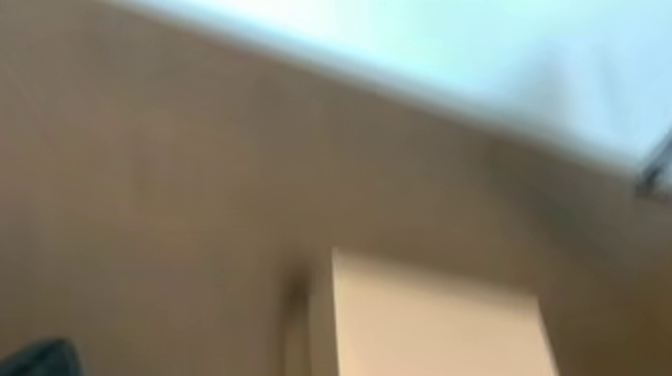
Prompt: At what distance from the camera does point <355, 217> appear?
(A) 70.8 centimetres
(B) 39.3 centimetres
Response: (A)

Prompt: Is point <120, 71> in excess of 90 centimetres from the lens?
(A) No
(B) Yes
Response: (A)

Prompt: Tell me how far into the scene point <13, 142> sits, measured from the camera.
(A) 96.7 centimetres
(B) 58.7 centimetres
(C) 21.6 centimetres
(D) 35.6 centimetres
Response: (B)

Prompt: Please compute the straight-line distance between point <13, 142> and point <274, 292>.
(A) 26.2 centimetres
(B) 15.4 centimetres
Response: (A)

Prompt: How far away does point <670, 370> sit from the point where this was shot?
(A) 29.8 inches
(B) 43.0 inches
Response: (A)

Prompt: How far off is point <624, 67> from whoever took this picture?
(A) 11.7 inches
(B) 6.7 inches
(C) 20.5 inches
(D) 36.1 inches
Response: (D)

